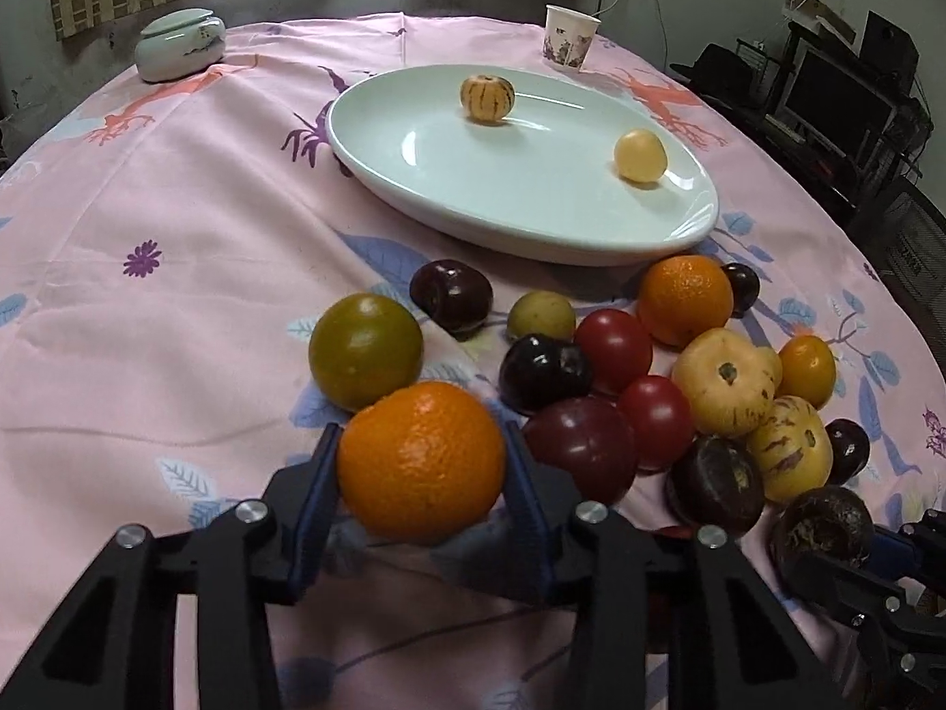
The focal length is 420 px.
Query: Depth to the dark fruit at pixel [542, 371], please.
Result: Around 12.9 centimetres
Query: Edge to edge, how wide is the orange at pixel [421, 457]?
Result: Around 4.3 centimetres
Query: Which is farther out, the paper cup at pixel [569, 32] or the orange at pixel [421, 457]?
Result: The paper cup
